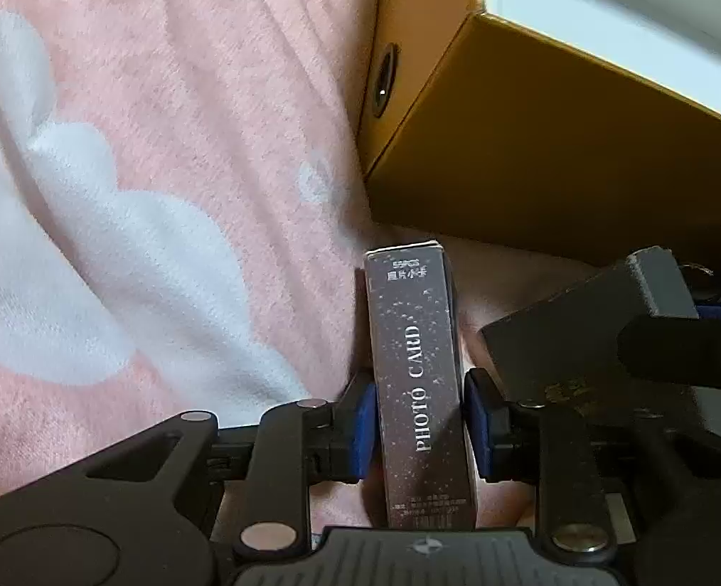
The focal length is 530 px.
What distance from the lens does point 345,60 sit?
198 mm

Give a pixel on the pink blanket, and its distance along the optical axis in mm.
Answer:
(105,66), 120 mm

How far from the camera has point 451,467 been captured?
138 millimetres

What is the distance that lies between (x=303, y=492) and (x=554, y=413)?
53 millimetres

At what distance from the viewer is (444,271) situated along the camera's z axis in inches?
5.94

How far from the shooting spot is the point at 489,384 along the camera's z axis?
13.6cm

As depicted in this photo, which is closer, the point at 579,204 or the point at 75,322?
the point at 75,322

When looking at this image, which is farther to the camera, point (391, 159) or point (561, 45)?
point (391, 159)

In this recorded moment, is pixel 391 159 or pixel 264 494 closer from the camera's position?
pixel 264 494

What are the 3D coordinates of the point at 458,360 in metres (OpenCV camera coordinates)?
(0.027, 0.019, 0.145)

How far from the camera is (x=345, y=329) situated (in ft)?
0.502

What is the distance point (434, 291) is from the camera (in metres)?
0.150

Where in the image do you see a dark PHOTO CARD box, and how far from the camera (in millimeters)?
(422,379), 144 millimeters

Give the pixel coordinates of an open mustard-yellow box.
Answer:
(631, 166)

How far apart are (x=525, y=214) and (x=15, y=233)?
6.41 inches

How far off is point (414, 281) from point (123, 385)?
0.084 meters

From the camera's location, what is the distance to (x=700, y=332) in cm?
11.3

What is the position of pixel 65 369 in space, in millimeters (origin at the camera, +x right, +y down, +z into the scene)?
(-63, 17, 99)

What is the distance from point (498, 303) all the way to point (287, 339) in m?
0.099

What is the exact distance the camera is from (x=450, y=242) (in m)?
0.208
